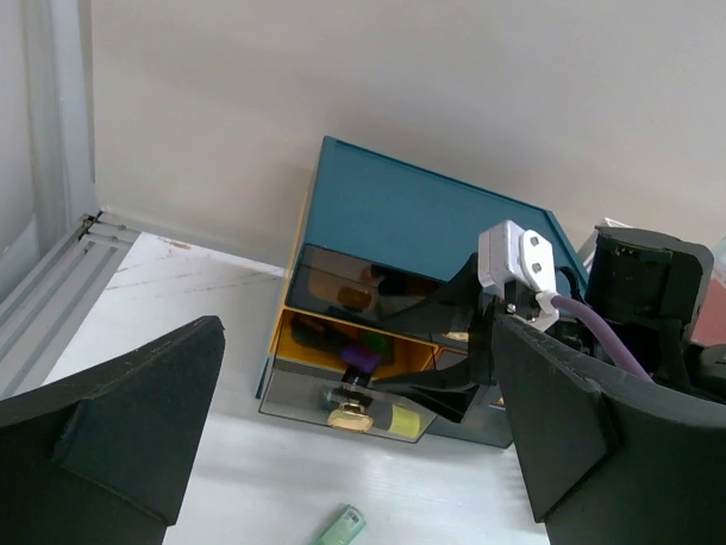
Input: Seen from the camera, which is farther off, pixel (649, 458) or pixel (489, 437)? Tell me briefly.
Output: Looks like pixel (489, 437).
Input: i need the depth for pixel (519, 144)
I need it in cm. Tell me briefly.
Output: Looks like 63.3 cm.
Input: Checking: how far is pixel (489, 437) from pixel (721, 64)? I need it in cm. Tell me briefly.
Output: I get 54.4 cm.
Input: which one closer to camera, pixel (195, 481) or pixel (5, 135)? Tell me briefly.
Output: Pixel (195, 481) is closer.
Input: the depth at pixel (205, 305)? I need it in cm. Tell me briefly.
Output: 61.5 cm or so.
